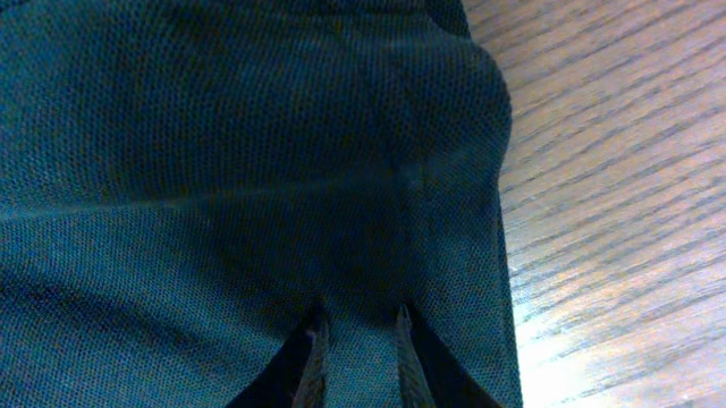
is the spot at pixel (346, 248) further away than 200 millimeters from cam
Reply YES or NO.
NO

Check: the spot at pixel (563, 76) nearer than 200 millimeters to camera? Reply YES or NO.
YES

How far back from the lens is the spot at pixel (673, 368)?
105 millimeters

